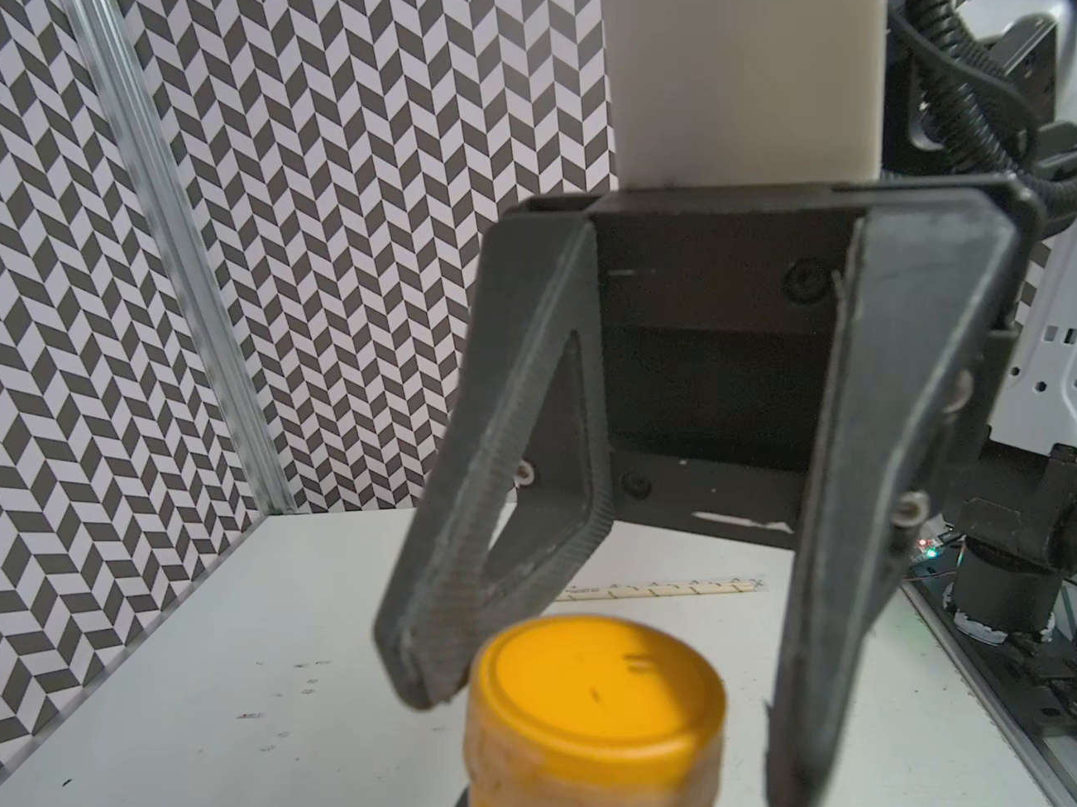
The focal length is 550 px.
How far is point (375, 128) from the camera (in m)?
0.560
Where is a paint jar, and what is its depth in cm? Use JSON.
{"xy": [596, 706], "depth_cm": 6.8}
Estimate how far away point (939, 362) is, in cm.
7.2
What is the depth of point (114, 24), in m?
0.521
